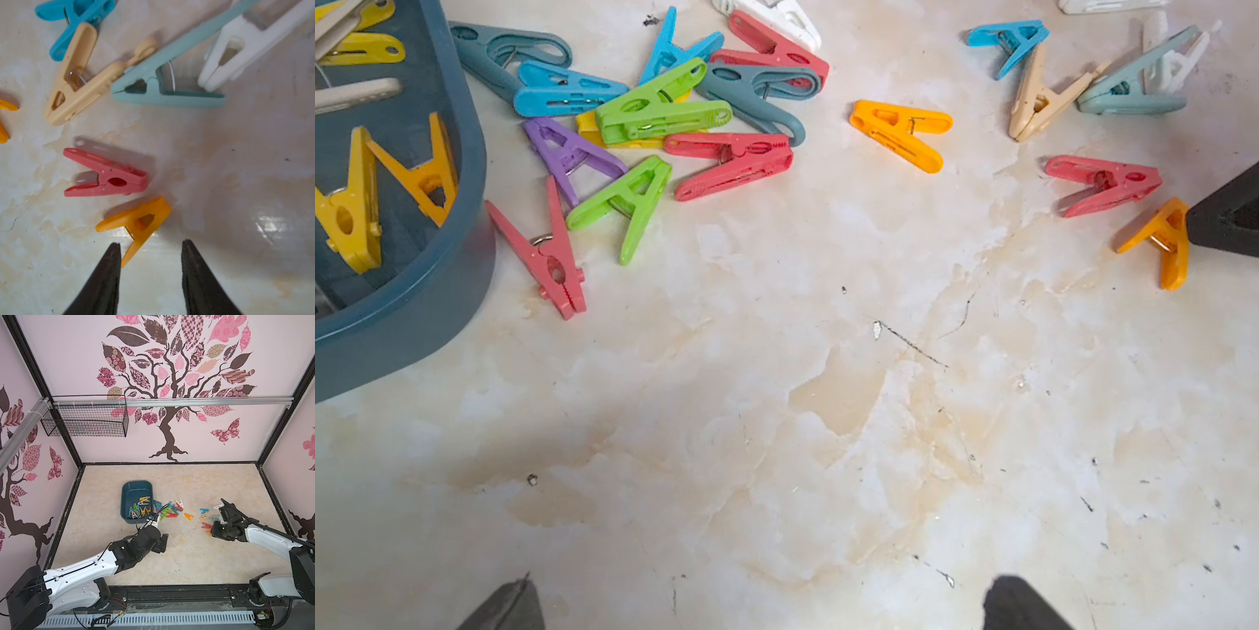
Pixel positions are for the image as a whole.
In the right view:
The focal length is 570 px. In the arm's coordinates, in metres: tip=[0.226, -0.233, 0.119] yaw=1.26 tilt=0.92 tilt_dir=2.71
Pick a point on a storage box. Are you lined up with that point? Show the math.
Storage box: pixel (426, 336)
Spot straight below the gripper: (701, 604)
Offset right in the image: about -0.095 m
Offset up in the image: about 0.074 m
Image right, in the arm's axes = (cos(yaw), sin(yaw)) = (cos(1.26), sin(1.26)) = (0.306, 0.952)
Image up, in the arm's axes = (-sin(yaw), cos(yaw)) = (-0.952, 0.306)
Move = offset right * image right + offset up * image up = -0.095 * (0.306, 0.952) + 0.074 * (-0.952, 0.306) = (-0.100, -0.068) m
Target = tip + move = (0.226, -0.233) + (-0.100, -0.068) = (0.126, -0.301) m
Distance to move = sqrt((-0.100)^2 + (-0.068)^2) = 0.121 m
Lined up (within 0.02 m)? 0.121 >= 0.02, so no
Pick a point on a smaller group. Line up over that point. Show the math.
Smaller group: pixel (1137, 102)
Spot straight below the gripper: (701, 604)
Offset right in the image: about 0.219 m
Offset up in the image: about 0.221 m
Image right, in the arm's axes = (cos(yaw), sin(yaw)) = (cos(1.26), sin(1.26)) = (0.306, 0.952)
Image up, in the arm's axes = (-sin(yaw), cos(yaw)) = (-0.952, 0.306)
Move = offset right * image right + offset up * image up = 0.219 * (0.306, 0.952) + 0.221 * (-0.952, 0.306) = (-0.143, 0.276) m
Target = tip + move = (0.226, -0.233) + (-0.143, 0.276) = (0.083, 0.043) m
Distance to move = sqrt((-0.143)^2 + 0.276^2) = 0.311 m
Lined up before moving (within 0.02 m)? 0.311 >= 0.02, so no
